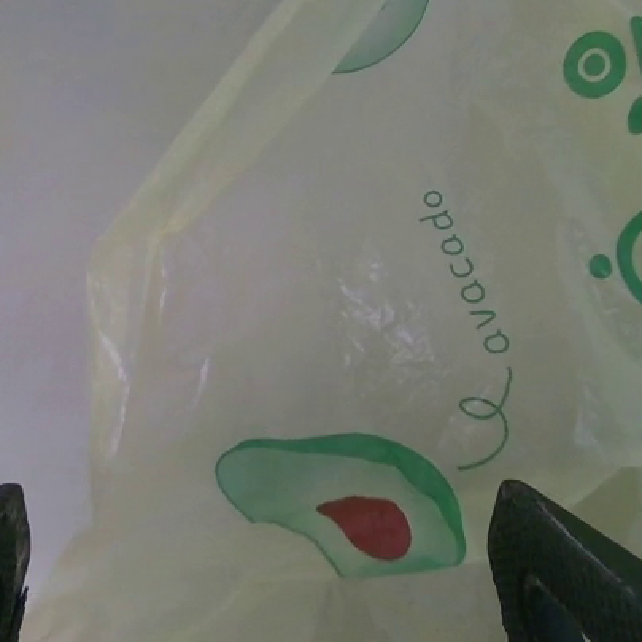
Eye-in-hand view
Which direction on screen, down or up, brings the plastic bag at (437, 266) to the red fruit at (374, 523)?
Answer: down
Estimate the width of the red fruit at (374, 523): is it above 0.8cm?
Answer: yes
